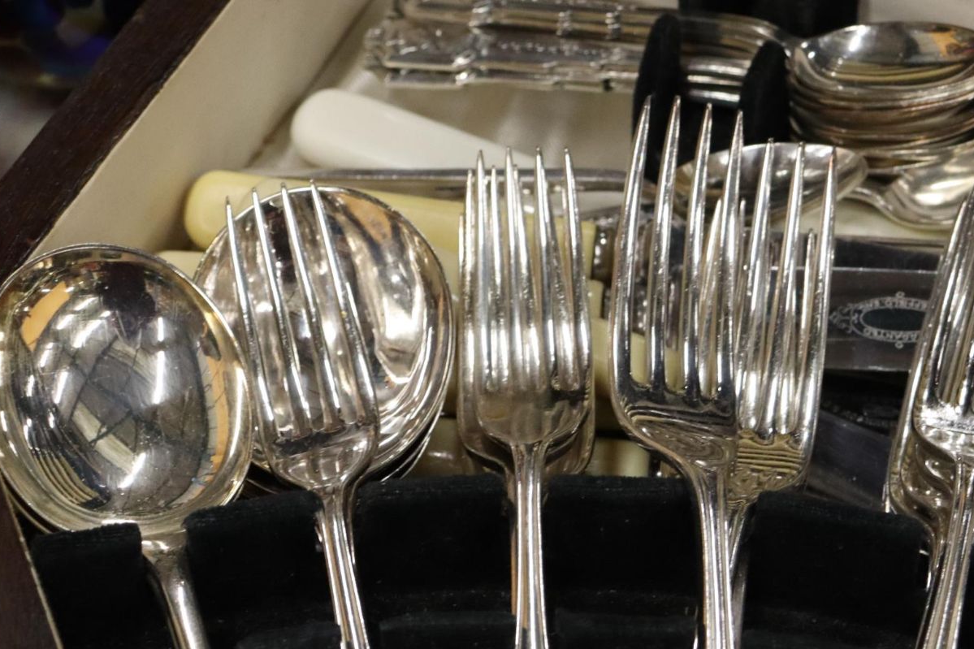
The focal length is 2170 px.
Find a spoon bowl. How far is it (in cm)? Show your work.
Location: (111, 391)
Edges: (27, 267), (192, 510)
Size in pixels = √((192 − 27)² + (510 − 267)²) = 294 px
True size ≈ 5.8 cm
Depth = focal length × true size / size in pixels = 2170 × 5.8 / 294 = 42.8 cm
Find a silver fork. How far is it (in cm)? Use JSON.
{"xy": [521, 440], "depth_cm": 42.8}
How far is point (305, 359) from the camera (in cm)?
44.0
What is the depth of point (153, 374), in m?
0.433
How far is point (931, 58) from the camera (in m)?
0.522
